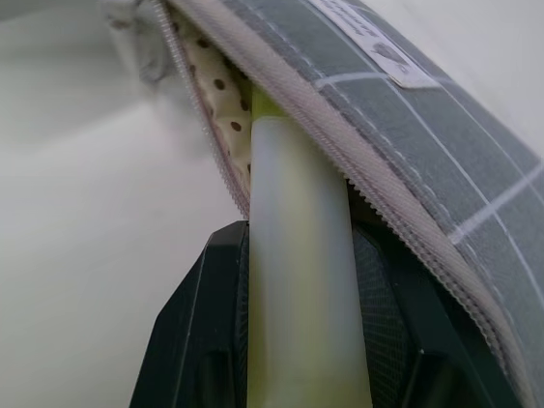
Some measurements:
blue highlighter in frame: 0
